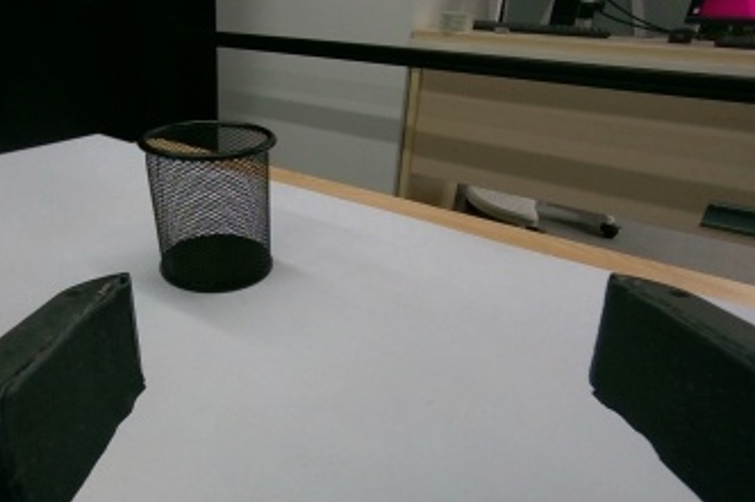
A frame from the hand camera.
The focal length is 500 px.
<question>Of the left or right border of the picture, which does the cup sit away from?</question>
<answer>right</answer>
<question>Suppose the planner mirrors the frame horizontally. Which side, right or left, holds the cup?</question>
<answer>right</answer>
